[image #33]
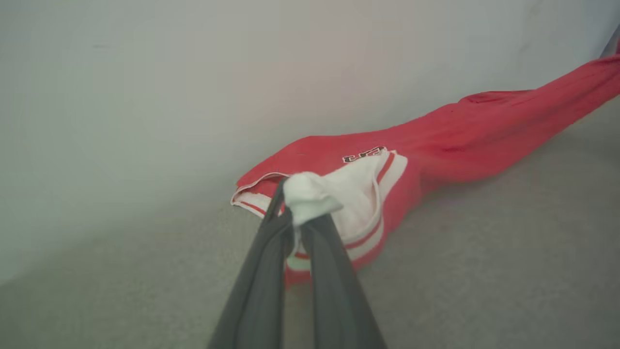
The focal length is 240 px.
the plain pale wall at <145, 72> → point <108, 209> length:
26.6 cm.
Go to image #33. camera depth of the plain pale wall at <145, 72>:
32.0 cm.
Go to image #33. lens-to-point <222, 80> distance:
35.4 cm.
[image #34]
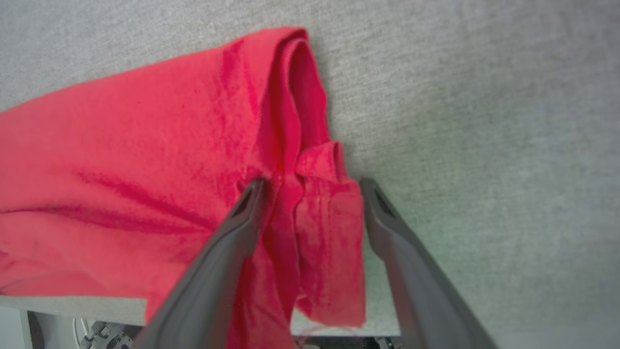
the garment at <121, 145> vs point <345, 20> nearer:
Point <345, 20>.
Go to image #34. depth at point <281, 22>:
9.7 cm.
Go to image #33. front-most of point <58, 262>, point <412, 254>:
Point <412, 254>.
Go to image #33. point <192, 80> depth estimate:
34.2 cm.
